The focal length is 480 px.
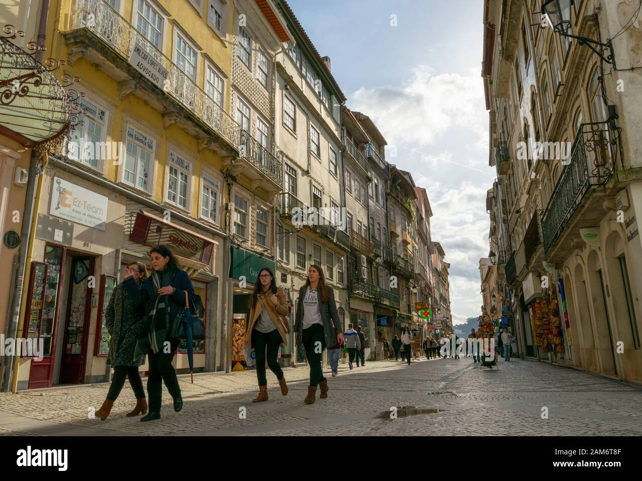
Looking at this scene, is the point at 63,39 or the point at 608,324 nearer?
the point at 63,39

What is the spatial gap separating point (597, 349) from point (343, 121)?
24396 millimetres

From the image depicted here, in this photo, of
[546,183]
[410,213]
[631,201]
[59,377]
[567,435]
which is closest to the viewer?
[567,435]

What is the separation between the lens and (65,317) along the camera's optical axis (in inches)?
423

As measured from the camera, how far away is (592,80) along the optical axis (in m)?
11.0

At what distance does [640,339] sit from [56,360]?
39.8 ft

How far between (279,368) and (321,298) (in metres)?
1.12

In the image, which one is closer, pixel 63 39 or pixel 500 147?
pixel 63 39

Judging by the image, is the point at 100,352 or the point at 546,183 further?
the point at 546,183

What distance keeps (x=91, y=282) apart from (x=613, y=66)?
11.8m

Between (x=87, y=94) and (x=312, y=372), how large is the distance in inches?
350

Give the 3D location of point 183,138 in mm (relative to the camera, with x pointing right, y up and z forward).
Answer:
(-4278, 3172, 14988)

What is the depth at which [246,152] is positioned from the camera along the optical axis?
1841 cm

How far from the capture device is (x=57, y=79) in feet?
32.4

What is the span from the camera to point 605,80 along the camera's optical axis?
9699 millimetres

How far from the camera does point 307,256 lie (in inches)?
980

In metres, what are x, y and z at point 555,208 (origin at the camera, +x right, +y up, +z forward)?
(6.69, 0.93, 13.81)

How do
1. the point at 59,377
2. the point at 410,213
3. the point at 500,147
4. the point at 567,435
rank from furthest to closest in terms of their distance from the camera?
the point at 410,213
the point at 500,147
the point at 59,377
the point at 567,435

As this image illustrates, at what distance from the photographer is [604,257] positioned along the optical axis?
10.9 m

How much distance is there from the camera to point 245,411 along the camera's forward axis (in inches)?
214

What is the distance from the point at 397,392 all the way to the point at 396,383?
2.23 m

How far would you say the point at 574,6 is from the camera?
37.9 ft
